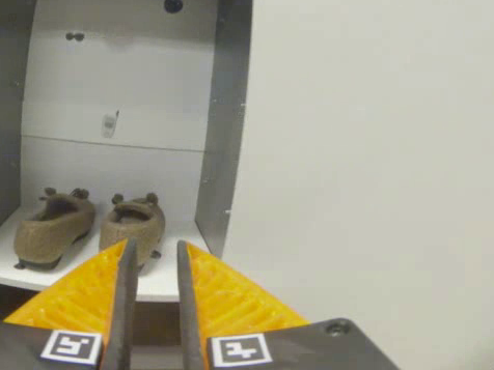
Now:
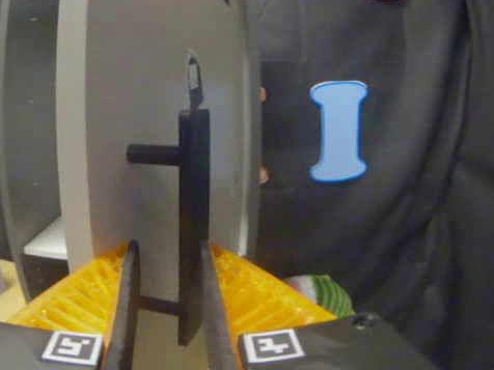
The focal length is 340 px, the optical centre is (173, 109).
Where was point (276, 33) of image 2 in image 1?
hidden
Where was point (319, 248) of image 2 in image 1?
hidden
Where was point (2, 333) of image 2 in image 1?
on the gripper
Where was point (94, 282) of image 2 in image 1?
on the gripper
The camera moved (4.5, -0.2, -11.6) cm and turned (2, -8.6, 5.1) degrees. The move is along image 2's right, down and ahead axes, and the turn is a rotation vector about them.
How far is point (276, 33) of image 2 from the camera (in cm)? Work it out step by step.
Same point in image 1: hidden, so can't triangulate
Depth by eye ≈ 84.3 cm
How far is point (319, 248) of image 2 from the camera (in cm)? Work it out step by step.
Same point in image 1: hidden, so can't triangulate
Depth by eye ≈ 83.2 cm
